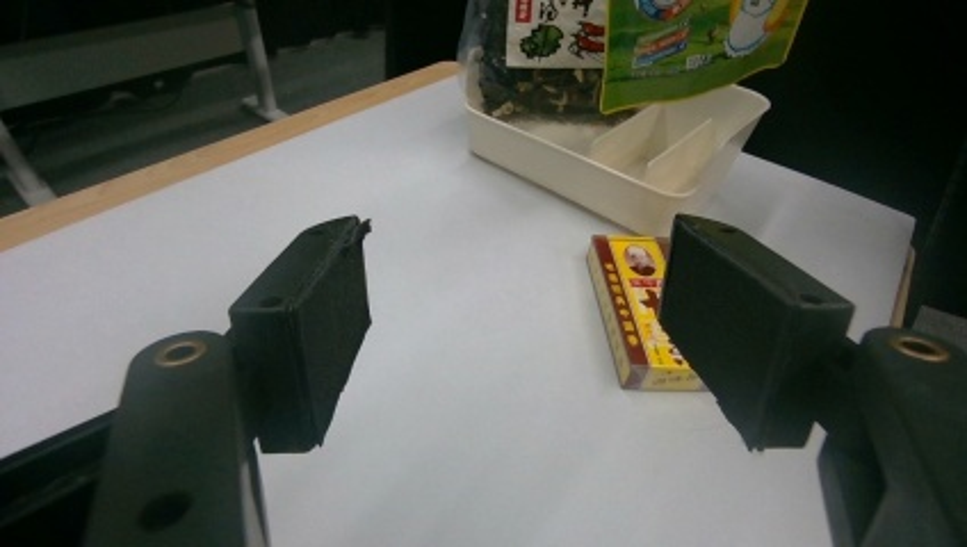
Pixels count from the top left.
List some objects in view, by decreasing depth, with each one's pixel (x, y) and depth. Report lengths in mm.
clear plastic food bag: [575, 60], 427 mm
white plastic tray: [667, 160], 396 mm
yellow red small box: [628, 274], 339 mm
green snack bag: [655, 49], 313 mm

